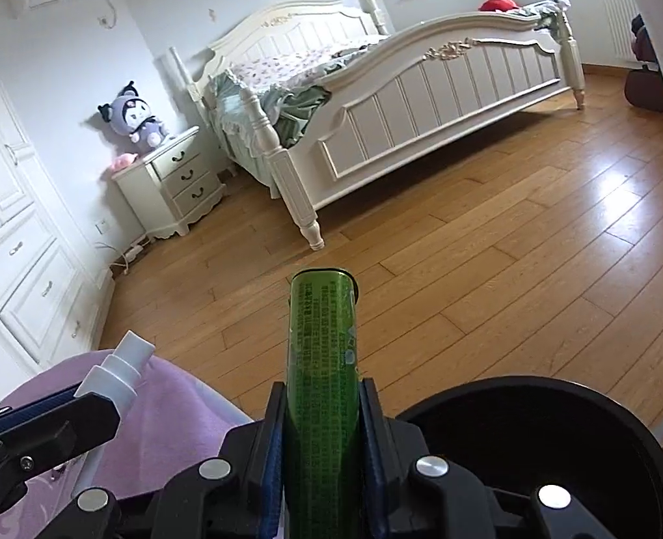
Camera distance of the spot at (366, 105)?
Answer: About 1.52 m
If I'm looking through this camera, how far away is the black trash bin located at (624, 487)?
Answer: About 0.22 m
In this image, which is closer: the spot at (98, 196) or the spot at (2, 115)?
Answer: The spot at (2, 115)
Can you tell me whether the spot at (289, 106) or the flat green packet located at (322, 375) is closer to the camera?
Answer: The flat green packet located at (322, 375)
